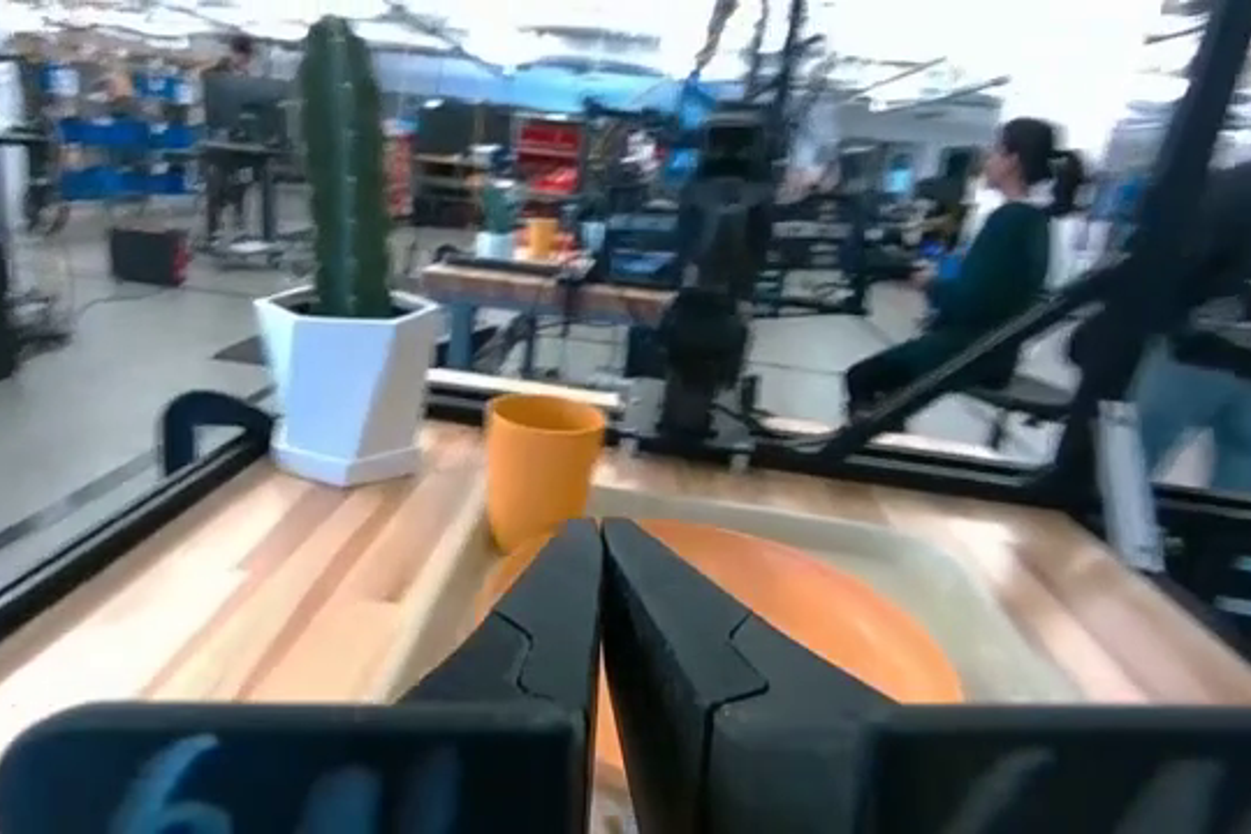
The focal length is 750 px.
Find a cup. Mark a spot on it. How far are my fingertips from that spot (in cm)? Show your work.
Where the fingertips would meet: pixel (605, 555), depth ≈ 11.0 cm
Cup: pixel (543, 506), depth ≈ 49.1 cm
Ahead = object depth − fingertip depth = 49.1 − 11.0 = 38.1 cm
Right of the fingertips ≈ -0.6 cm
Down from the fingertips ≈ 3.4 cm
Straight-line distance = √(ahead² + right² + down²) = √(38.1² + (-0.6)² + 3.4²) = 38.3 cm
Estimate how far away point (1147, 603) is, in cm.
55.5
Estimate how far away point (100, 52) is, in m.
4.455
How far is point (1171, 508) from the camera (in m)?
0.689
